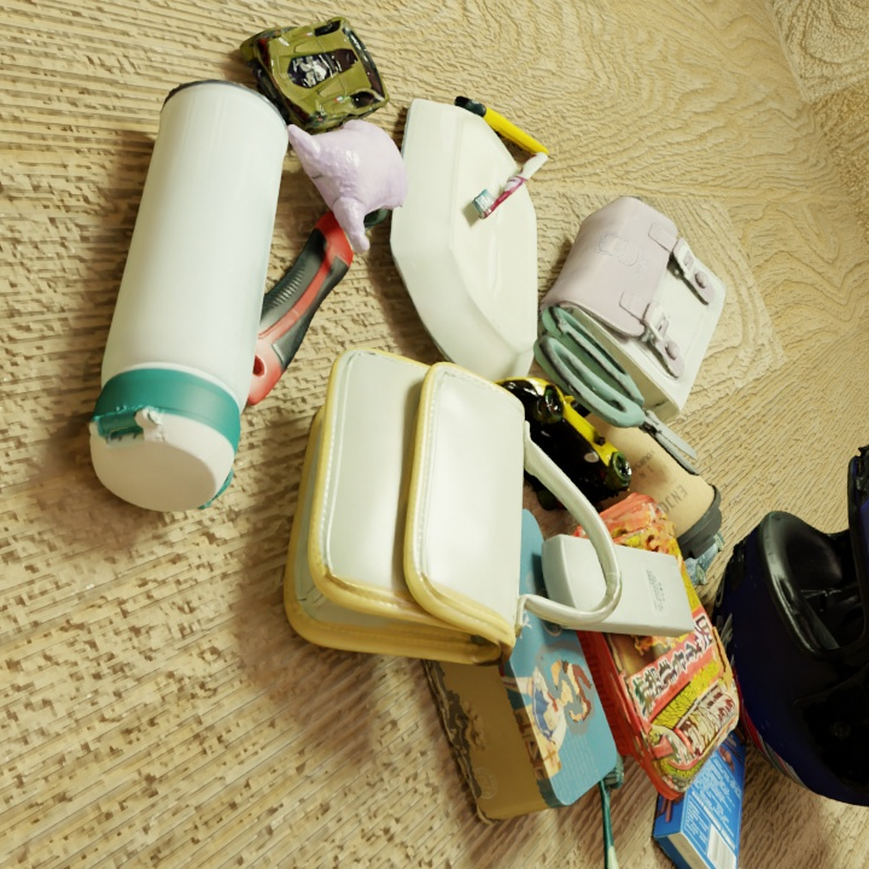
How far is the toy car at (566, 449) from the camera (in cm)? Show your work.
Edge pixels: (519, 377), (560, 508)
Real size parallel to the image plane ≈ 9.8 cm
Size in the image = √((560 − 519)² + (508 − 377)²) = 137 px
Focal length ≈ 1110 px
Distance from the camera = focal length × real size ÷ size in the image = 1110 × 9.8 ÷ 137 = 79.4 cm
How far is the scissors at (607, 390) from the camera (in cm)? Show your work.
Edge pixels: (541, 310), (694, 475)
Real size parallel to the image plane ≈ 16.8 cm
Size in the image = √((694 − 541)² + (475 − 310)²) = 225 px
Distance from the camera = focal length × real size ÷ size in the image = 1110 × 16.8 ÷ 225 = 82.9 cm
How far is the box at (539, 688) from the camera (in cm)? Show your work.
Edge pixels: (523, 509), (619, 782)
Real size parallel to the image plane ≈ 17.2 cm
Size in the image = √((619 − 523)² + (782 − 509)²) = 289 px
Distance from the camera = focal length × real size ÷ size in the image = 1110 × 17.2 ÷ 289 = 66.1 cm
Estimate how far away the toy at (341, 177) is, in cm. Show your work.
Edge pixels: (289, 125), (366, 251)
Real size parallel to the image plane ≈ 9.3 cm
Size in the image = √((366 − 289)² + (251 − 125)²) = 148 px
Distance from the camera = focal length × real size ÷ size in the image = 1110 × 9.3 ÷ 148 = 69.8 cm
